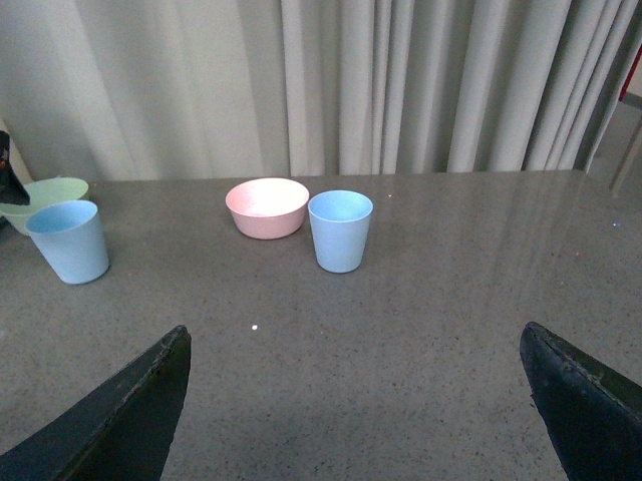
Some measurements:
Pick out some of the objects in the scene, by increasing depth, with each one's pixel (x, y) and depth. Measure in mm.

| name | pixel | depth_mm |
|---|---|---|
| blue cup | [69, 234] | 440 |
| blue cup | [340, 219] | 516 |
| pink bowl | [261, 208] | 633 |
| green bowl | [43, 193] | 641 |
| white curtain | [90, 89] | 650 |

